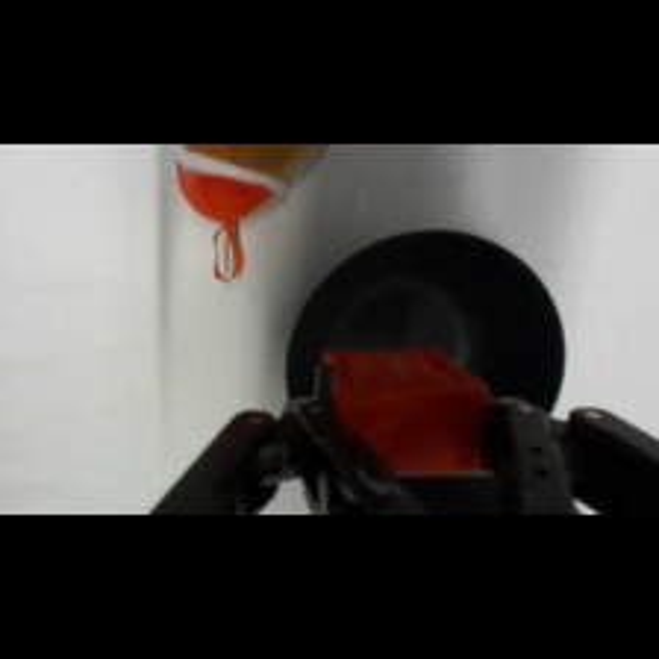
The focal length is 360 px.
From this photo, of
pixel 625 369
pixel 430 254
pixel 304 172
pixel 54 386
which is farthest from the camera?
pixel 625 369

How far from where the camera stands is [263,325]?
0.271 meters

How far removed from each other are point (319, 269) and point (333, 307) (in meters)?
0.035

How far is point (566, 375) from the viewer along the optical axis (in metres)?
0.293

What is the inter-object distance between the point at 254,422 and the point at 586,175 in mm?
297

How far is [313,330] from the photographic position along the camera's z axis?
24.0 centimetres

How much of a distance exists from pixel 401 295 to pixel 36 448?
0.310 meters

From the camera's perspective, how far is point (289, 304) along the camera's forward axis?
0.881ft

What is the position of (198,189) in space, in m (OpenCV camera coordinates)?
(-0.082, -0.090, 0.221)

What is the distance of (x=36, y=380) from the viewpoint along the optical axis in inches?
10.66

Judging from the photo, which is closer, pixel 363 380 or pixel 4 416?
pixel 363 380

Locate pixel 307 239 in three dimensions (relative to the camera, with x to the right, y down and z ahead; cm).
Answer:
(-1.7, -6.9, 26.0)

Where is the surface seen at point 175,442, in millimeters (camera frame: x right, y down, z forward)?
(-126, 88, 287)

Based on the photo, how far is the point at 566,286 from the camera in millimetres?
277

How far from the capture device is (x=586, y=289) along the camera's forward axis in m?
0.279

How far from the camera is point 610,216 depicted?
0.877 ft

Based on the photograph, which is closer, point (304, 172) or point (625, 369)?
point (304, 172)

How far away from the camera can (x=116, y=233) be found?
252 mm

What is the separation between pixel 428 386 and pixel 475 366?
161 mm

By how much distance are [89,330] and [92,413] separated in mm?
66

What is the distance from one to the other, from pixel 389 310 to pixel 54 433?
0.279 metres

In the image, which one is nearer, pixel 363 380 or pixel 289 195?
pixel 363 380

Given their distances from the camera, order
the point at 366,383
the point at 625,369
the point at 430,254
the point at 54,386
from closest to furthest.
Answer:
the point at 366,383 → the point at 430,254 → the point at 54,386 → the point at 625,369
